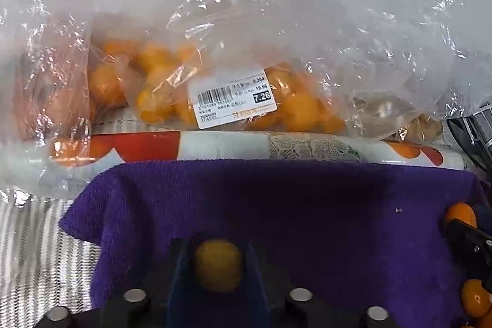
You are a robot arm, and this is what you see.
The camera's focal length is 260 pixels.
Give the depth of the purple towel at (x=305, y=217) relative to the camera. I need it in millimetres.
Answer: Roughly 151 mm.
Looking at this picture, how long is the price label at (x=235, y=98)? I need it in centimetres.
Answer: Roughly 5.8 cm.
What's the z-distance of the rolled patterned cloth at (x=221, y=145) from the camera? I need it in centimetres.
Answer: Roughly 14.9 cm.
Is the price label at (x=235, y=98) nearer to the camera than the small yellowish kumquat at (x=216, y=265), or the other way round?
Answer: The small yellowish kumquat.
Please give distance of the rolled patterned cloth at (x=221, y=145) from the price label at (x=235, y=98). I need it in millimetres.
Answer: Roughly 47 mm.
